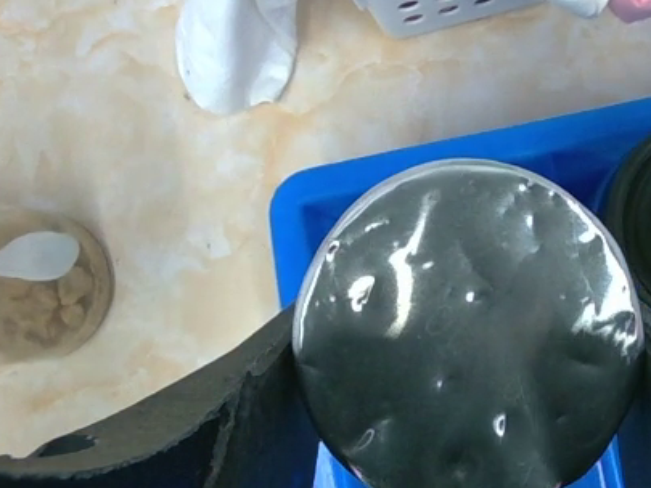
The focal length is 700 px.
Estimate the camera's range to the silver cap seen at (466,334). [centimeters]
11 centimeters or so.
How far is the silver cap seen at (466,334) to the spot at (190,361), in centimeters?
Around 23 centimeters.
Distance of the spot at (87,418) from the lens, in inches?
About 13 inches.
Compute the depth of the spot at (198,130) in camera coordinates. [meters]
Roughly 0.33 meters.
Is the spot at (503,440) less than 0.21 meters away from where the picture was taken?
yes
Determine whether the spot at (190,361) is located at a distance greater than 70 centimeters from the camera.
no
